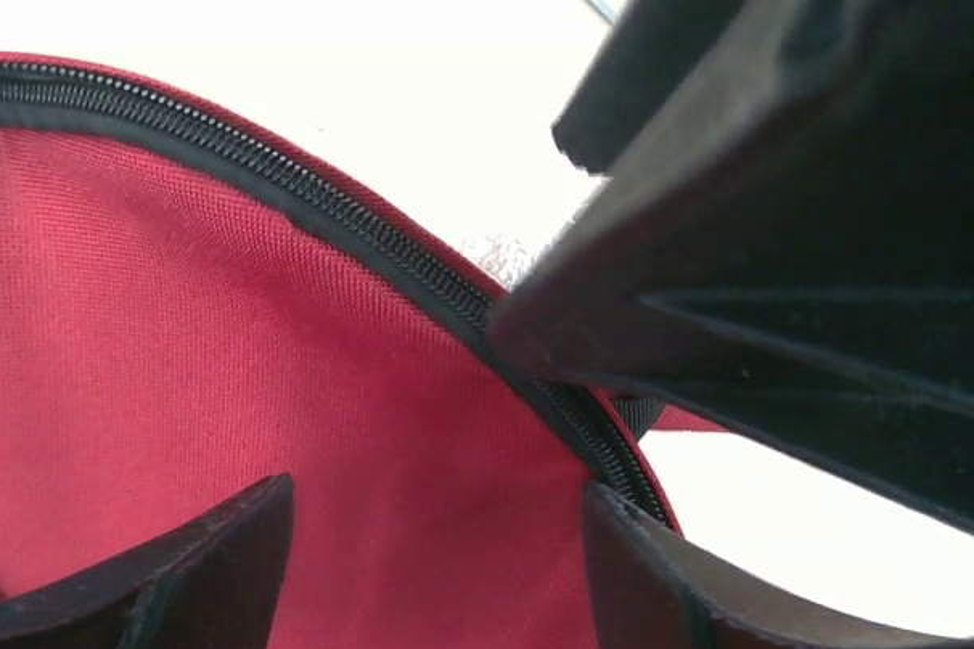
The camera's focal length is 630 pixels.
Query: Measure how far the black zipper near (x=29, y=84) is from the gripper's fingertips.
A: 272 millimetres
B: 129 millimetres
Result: B
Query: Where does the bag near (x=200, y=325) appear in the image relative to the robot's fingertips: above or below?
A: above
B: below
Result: A
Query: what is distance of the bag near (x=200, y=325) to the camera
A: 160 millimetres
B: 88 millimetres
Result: A
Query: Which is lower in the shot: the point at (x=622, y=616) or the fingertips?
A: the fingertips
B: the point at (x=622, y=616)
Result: B
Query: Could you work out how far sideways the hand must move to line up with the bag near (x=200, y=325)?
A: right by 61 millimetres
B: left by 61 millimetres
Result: B
